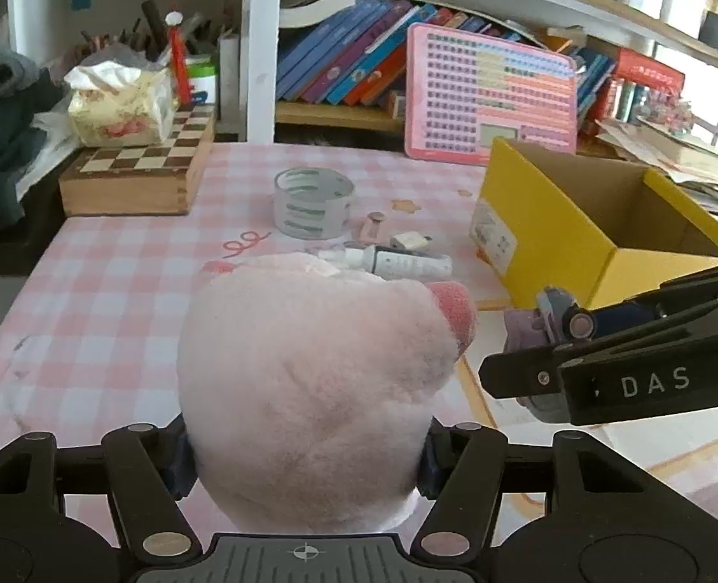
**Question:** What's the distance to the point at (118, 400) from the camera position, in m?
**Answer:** 0.276 m.

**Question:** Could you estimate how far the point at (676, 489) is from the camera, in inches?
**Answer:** 10.8 in.

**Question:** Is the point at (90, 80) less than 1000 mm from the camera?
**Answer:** Yes.

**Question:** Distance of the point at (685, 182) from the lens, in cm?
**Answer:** 67.7 cm.

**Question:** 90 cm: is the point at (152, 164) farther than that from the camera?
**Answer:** No.

